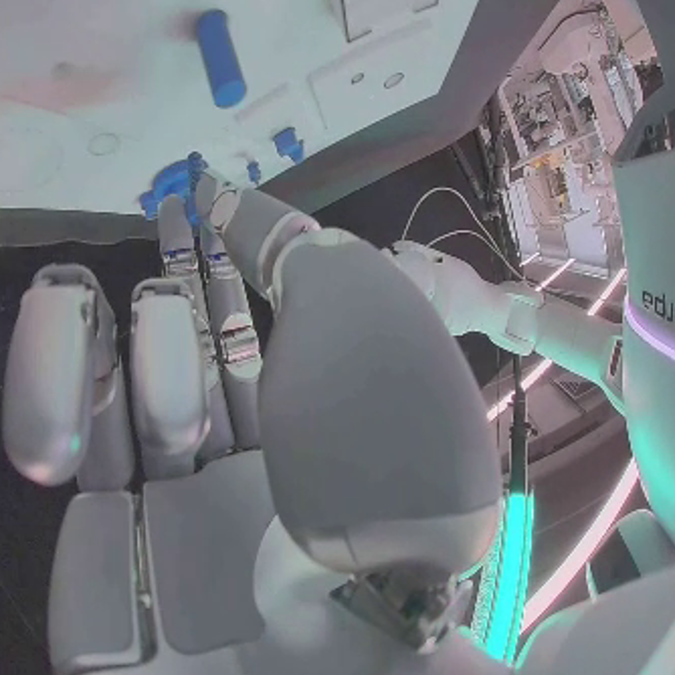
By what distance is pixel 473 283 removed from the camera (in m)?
0.435

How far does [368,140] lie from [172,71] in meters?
0.348

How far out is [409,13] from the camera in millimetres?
124

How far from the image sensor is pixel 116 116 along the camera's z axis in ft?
0.367

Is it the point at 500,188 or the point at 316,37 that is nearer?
the point at 316,37

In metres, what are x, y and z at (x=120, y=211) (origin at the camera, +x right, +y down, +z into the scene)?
(-0.238, -0.107, 0.222)

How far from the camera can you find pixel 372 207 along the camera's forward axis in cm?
73.8

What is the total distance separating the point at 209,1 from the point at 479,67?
36.1cm

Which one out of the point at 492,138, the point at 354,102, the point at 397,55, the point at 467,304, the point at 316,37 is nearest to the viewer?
the point at 316,37

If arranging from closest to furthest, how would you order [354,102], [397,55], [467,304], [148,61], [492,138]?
[148,61] → [397,55] → [354,102] → [467,304] → [492,138]

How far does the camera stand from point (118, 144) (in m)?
0.137

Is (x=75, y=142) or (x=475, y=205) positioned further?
(x=475, y=205)

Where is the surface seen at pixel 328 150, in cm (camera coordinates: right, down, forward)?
(-0.7, -22.3, 36.9)

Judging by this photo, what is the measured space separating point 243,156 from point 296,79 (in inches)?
4.48

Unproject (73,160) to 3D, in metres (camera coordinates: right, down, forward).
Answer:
(-0.192, -0.100, 0.119)

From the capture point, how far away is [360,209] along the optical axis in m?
0.739

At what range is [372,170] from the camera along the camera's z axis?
594mm

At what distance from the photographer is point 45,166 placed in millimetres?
102

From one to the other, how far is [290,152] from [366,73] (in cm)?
10.1

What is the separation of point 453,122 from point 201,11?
553 millimetres

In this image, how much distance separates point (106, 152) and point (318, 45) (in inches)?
6.98

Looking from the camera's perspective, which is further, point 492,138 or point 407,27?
point 492,138

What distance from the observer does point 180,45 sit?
95mm
